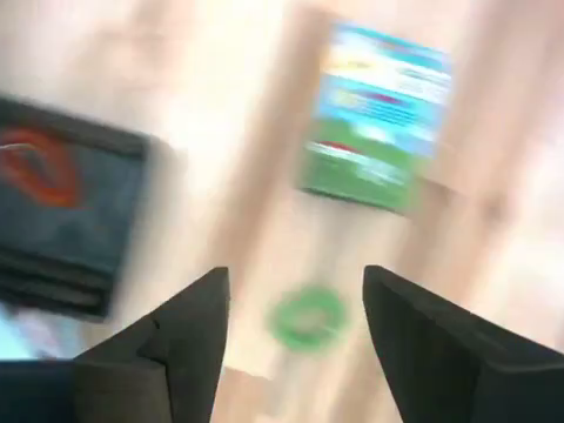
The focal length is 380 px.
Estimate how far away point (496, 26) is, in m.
0.271
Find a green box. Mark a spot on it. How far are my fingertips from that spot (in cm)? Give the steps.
Where the fingertips would meet: pixel (300, 281), depth ≈ 11.0 cm
Green box: pixel (375, 119), depth ≈ 24.5 cm
Forward = object depth − fingertip depth = 24.5 − 11.0 = 13.5 cm
Right of the fingertips ≈ 6.1 cm
Down from the fingertips ≈ -8.1 cm
Straight-line distance = √(forward² + right² + down²) = √(13.5² + 6.1² + (-8.1)²) = 16.9 cm
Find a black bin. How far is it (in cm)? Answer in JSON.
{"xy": [28, 225], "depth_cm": 25.6}
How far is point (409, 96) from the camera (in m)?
0.246
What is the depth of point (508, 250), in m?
0.292
